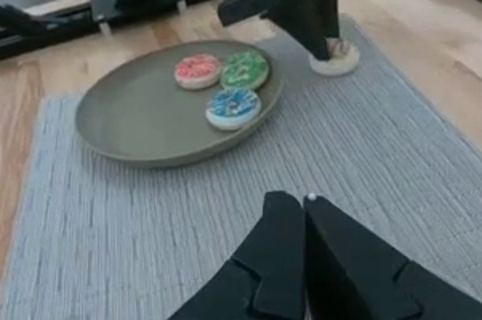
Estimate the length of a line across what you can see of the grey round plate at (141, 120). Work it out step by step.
Physical span: about 19.7 cm
Edges: (82, 137), (281, 71)
Span in the image = sqrt((281 - 82)^2 + (137 - 71)^2) = 210 px
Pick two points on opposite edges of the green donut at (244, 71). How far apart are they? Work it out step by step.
Physical span: about 4.6 cm
Edges: (221, 70), (268, 70)
Span in the image = 268 - 221 = 47 px
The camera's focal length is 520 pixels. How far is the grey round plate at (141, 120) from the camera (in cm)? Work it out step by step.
Distance = focal length * physical span / span in the image = 520 * 19.7 / 210 = 48.8 cm
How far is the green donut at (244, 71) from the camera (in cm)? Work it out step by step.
Distance = focal length * physical span / span in the image = 520 * 4.6 / 47 = 50.9 cm
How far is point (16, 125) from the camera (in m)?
0.535
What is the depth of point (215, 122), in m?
0.455
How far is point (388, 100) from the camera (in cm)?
46.5
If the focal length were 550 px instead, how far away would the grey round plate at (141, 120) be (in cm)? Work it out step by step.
Distance = focal length * physical span / span in the image = 550 * 19.7 / 210 = 51.6 cm
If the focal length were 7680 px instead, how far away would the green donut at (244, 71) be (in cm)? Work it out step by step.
Distance = focal length * physical span / span in the image = 7680 * 4.6 / 47 = 751.7 cm
